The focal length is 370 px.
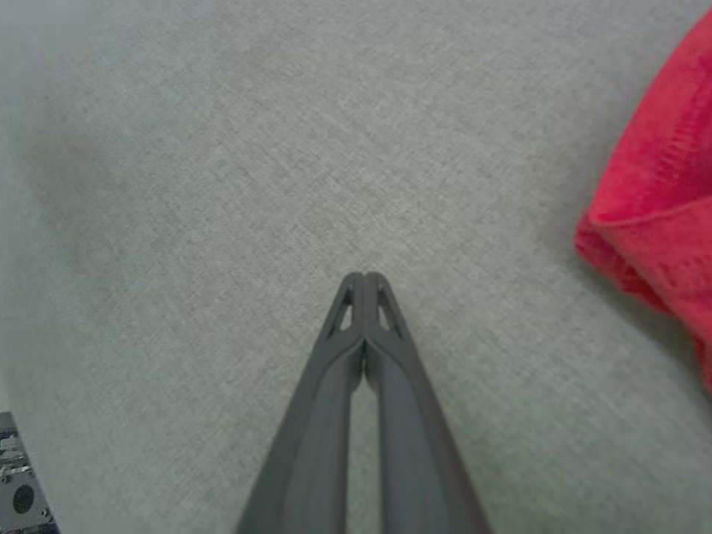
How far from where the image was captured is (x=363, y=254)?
0.134m

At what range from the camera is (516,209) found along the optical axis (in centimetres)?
12.8

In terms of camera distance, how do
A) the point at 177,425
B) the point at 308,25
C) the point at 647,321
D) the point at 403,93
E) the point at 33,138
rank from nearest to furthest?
the point at 647,321, the point at 177,425, the point at 403,93, the point at 308,25, the point at 33,138

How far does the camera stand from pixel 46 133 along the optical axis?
0.203 m

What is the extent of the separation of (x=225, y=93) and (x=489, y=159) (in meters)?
0.126

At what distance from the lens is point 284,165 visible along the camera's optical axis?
0.153 m

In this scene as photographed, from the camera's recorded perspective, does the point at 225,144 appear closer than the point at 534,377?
No

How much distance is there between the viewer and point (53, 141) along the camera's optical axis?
0.199 meters

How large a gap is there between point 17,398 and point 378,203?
0.174 m

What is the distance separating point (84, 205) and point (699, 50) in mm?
240

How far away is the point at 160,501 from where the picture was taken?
12.5 centimetres

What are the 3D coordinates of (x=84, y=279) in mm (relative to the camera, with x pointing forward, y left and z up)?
(164, 121, -6)

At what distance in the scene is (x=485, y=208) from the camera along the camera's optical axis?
13.1cm

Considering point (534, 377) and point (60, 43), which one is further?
point (60, 43)

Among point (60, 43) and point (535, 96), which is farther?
point (60, 43)

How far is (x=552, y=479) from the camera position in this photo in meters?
0.100

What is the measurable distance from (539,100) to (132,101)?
7.68 inches

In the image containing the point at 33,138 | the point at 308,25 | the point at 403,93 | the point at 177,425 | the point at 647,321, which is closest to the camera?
the point at 647,321

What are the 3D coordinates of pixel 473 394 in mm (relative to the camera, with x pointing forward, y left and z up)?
(111, -36, -39)

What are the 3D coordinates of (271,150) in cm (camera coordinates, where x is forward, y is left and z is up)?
(15.7, 3.6, 5.1)

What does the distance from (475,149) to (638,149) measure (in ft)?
0.198

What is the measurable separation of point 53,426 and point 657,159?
22.4cm

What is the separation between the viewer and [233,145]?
162mm
